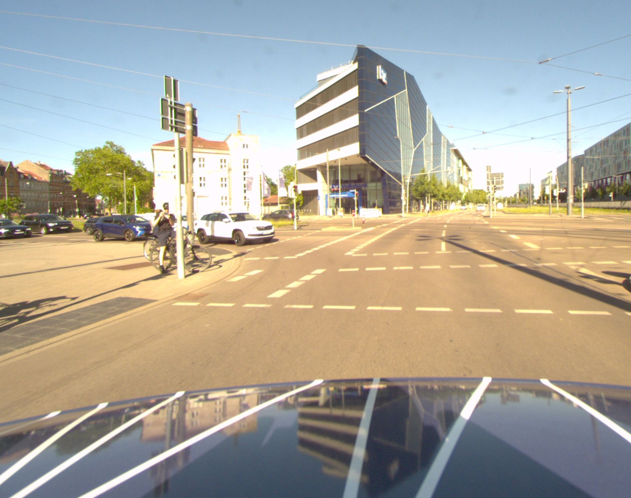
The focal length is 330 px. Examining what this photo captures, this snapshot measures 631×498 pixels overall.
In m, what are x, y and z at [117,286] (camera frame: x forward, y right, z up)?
(8.78, -4.43, -0.80)

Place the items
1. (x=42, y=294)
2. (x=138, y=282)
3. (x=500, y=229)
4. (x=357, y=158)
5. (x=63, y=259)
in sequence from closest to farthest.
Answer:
1. (x=42, y=294)
2. (x=138, y=282)
3. (x=63, y=259)
4. (x=500, y=229)
5. (x=357, y=158)

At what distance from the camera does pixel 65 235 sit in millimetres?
30187

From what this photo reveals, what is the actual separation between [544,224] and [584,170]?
10.2m

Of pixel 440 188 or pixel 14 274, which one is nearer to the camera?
pixel 14 274

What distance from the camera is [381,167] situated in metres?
43.8

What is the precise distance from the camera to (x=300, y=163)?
58.5m

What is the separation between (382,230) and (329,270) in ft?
37.7

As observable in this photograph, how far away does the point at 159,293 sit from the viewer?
792cm

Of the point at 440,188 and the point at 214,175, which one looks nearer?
the point at 440,188

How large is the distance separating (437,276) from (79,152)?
9297 cm

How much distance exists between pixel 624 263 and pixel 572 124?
28246 millimetres

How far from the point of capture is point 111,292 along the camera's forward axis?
26.9 ft

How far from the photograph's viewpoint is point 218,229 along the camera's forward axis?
55.2 feet

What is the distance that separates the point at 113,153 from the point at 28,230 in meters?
59.6

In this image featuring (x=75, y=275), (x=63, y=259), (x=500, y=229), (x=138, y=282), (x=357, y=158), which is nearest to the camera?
(x=138, y=282)

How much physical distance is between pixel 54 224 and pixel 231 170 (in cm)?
3639

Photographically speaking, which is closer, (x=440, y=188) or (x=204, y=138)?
(x=440, y=188)

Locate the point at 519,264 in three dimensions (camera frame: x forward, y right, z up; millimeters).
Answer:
(7965, 5483, -454)

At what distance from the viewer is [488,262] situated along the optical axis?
27.5ft

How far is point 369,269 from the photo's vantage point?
8971mm

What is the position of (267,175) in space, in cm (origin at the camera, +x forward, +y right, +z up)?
(4634, -618, 1021)

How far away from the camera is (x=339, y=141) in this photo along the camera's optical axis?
4536 cm
